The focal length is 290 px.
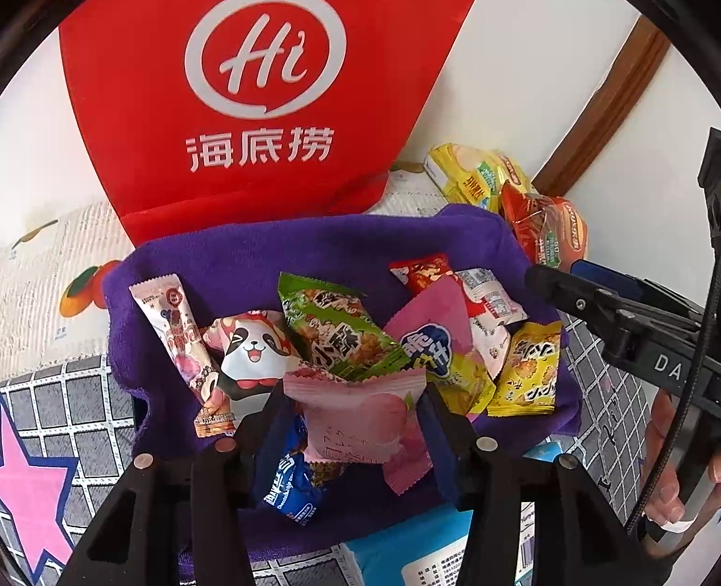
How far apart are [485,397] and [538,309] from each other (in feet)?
0.364

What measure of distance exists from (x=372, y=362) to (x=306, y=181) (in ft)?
0.458

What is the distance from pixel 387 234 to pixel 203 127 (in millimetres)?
162

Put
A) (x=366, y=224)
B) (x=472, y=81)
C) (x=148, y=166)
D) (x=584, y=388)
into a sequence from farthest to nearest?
1. (x=472, y=81)
2. (x=584, y=388)
3. (x=366, y=224)
4. (x=148, y=166)

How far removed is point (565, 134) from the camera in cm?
41.0

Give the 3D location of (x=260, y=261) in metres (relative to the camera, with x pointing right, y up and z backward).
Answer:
(-0.072, 0.023, -0.200)

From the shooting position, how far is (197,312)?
0.590 feet

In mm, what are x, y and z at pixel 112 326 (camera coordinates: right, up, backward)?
(-158, -18, -133)

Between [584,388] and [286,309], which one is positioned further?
[584,388]

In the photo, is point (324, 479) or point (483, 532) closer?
point (483, 532)

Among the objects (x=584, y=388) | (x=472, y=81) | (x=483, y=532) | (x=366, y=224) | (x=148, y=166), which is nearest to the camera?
(x=483, y=532)

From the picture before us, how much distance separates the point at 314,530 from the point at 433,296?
0.528ft

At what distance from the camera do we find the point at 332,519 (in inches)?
5.10

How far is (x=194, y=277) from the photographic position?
18.0 centimetres

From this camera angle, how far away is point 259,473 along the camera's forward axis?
6.5 centimetres

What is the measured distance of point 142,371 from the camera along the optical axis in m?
0.128

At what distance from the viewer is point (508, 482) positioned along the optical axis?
5.5 cm

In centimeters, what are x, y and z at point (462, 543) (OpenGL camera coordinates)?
(5.5, -13.0, -10.3)

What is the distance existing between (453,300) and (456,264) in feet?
0.308

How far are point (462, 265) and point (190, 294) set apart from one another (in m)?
0.235

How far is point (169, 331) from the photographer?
146 mm

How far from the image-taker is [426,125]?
1.084ft

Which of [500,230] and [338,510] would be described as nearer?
[338,510]
